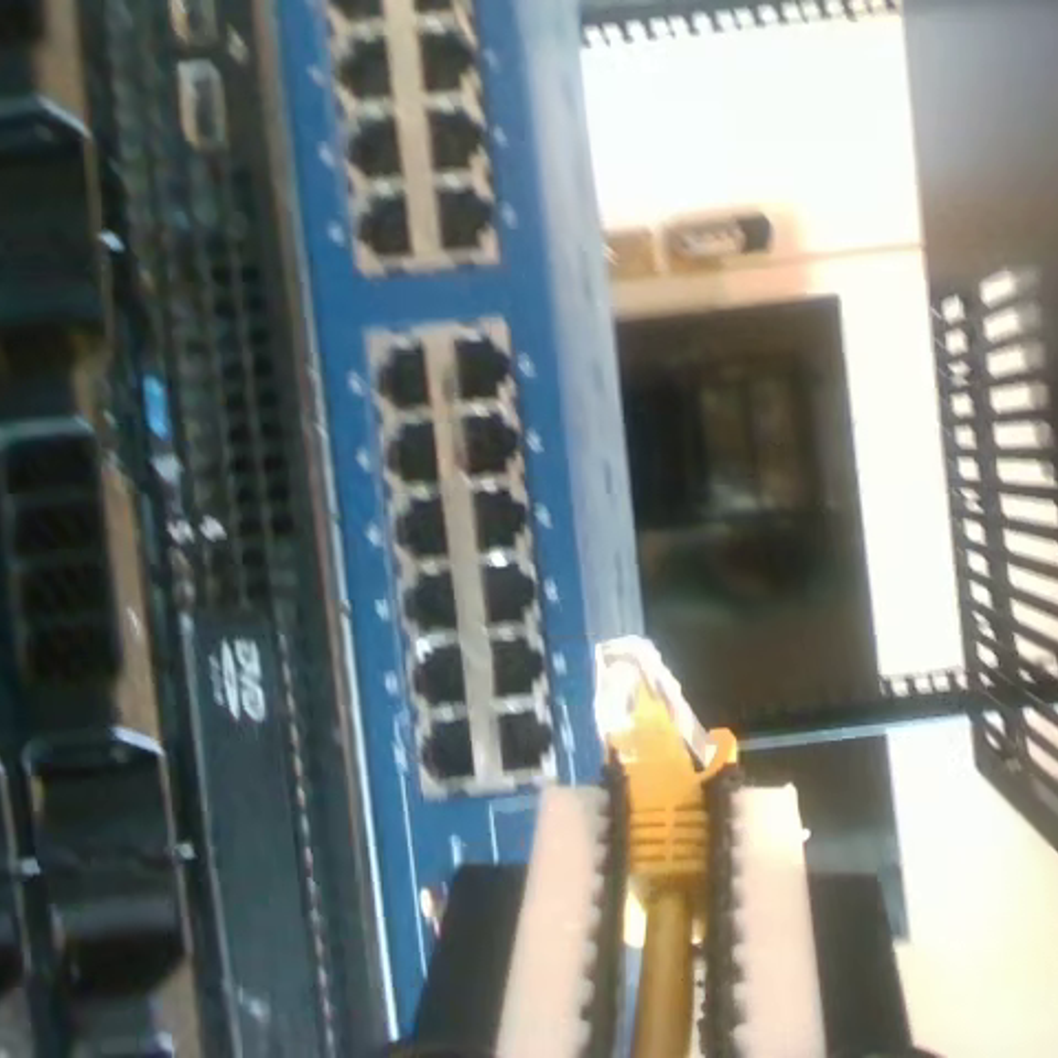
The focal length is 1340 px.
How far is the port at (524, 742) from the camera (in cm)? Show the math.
True size ≈ 1.0 cm
Edges: (524, 713), (524, 768)
Size in pixels = 768 - 713 = 55 px
Depth = focal length · true size / size in pixels = 1340 · 1.0 / 55 = 24.4 cm
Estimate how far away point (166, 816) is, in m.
0.239
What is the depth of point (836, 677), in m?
0.977
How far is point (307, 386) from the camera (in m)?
0.241
